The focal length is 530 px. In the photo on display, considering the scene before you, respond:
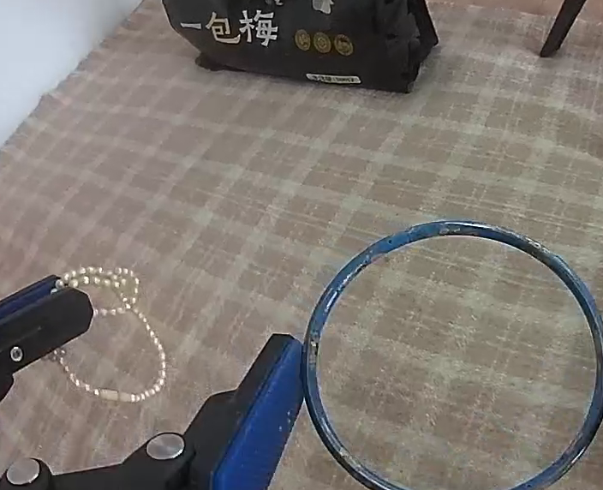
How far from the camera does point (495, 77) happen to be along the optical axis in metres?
0.352

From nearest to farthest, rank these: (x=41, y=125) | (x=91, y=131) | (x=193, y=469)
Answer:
1. (x=193, y=469)
2. (x=91, y=131)
3. (x=41, y=125)

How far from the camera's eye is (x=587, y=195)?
10.60 inches

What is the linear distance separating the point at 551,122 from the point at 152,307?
284 mm

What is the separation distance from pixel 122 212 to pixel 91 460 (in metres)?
0.182

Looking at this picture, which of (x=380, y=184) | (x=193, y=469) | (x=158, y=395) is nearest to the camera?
(x=193, y=469)

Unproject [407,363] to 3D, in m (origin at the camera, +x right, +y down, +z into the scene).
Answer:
(0.049, 0.058, 0.247)

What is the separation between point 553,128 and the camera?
1.009 ft

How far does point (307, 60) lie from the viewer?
0.389 metres

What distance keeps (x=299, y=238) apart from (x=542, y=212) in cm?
14.3

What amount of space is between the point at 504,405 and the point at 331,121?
23.6cm

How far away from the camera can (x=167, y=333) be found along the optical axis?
0.306m

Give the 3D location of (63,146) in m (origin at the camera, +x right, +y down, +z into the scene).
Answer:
(-0.238, -0.087, 0.474)

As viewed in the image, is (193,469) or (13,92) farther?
(13,92)

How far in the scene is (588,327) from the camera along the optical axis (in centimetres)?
22.4

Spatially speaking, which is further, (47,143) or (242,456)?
(47,143)

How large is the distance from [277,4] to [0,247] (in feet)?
1.028

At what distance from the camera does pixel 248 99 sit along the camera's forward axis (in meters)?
0.422

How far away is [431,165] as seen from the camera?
319 mm

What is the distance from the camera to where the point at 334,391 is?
9.89 inches

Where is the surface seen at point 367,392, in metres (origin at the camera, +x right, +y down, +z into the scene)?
(0.029, 0.071, 0.245)

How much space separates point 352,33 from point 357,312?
19.4 centimetres

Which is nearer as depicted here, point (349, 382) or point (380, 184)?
point (349, 382)
